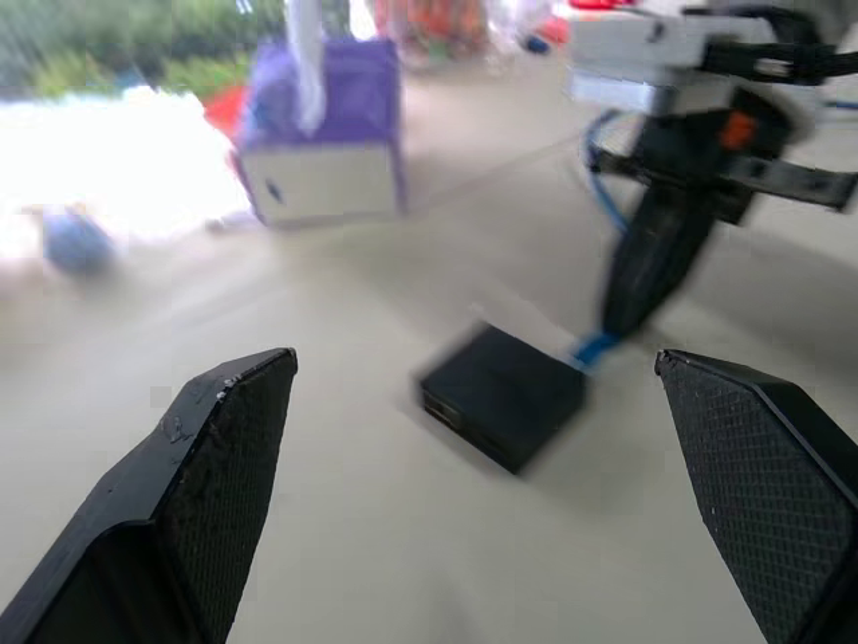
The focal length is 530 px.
The physical width of the small black box at pixel (499, 392) comes out to 5.0cm.
Of the tissue box at pixel (335, 173) and the small black box at pixel (499, 392), the one in front from the camera's view is the small black box.
The straight-line distance between the small black box at pixel (499, 392) and the tissue box at pixel (335, 173) is 16.3cm.
